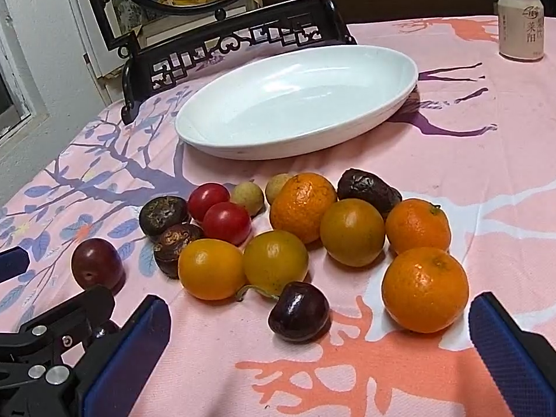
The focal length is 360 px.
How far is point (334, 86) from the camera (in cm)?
40.9
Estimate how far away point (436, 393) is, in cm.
13.3
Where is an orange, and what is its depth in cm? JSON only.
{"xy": [423, 289], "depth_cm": 14.7}
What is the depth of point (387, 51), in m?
0.394
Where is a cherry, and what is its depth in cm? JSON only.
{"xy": [297, 312], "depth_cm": 16.2}
